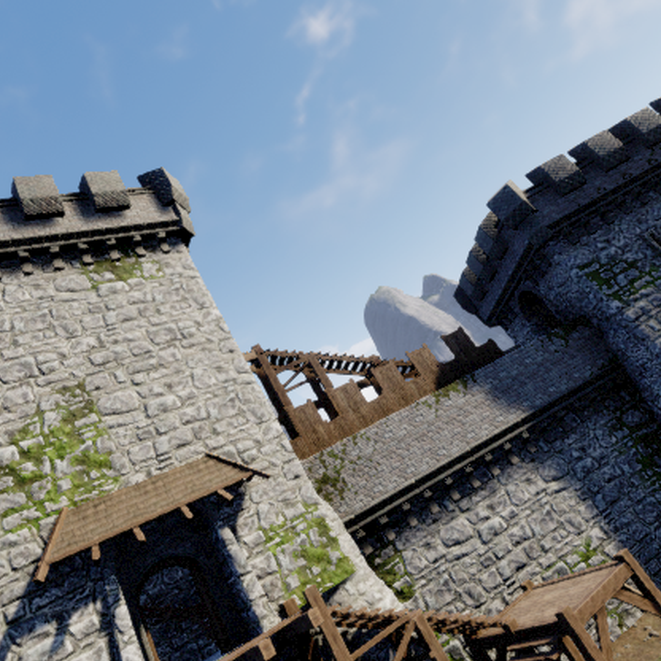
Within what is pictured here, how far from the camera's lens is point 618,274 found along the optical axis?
23.6 m

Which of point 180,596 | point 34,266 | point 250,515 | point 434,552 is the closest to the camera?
point 250,515

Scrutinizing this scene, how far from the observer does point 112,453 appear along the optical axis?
14.5m

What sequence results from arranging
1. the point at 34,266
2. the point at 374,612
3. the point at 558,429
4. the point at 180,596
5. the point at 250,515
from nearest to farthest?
the point at 374,612, the point at 250,515, the point at 34,266, the point at 180,596, the point at 558,429

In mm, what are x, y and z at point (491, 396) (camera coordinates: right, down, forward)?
(6581, 2706, 21914)

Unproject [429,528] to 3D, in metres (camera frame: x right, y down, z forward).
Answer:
(3.53, 7.20, 19.30)

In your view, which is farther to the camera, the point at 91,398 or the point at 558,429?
the point at 558,429

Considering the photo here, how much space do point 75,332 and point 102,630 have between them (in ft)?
28.5

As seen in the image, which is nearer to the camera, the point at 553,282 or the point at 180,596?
the point at 180,596

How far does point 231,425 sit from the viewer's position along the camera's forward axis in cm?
1652

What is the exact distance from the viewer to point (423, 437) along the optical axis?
20470 mm

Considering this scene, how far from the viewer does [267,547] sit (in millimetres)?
14808

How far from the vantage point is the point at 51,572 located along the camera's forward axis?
12.3 m

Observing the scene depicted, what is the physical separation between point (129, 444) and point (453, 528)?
1206cm

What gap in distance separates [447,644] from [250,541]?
7.97 metres

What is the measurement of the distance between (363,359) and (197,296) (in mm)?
8262

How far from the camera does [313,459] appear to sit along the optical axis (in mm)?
19245

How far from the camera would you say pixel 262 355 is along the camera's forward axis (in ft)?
73.8

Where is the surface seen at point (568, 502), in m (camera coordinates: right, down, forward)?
(9.02, 6.60, 20.76)

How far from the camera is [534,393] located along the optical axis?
22359 millimetres

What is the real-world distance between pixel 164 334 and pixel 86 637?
9.04 m

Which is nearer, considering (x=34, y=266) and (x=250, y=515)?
(x=250, y=515)

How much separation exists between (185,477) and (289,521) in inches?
135
